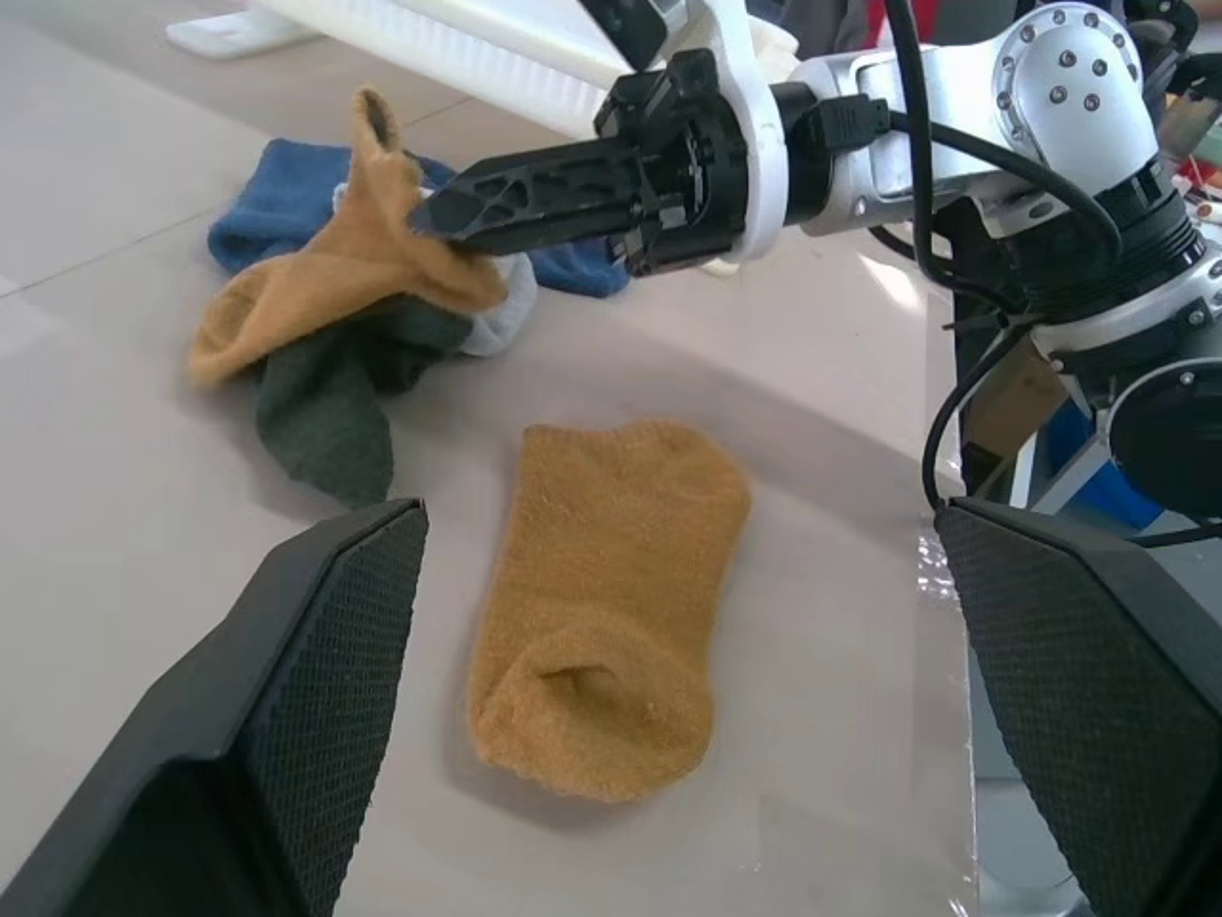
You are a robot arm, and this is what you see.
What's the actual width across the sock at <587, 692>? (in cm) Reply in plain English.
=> The width of the sock at <587, 692> is 7.6 cm.
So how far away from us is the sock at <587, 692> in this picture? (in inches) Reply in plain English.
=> The sock at <587, 692> is at a depth of 8.4 in.
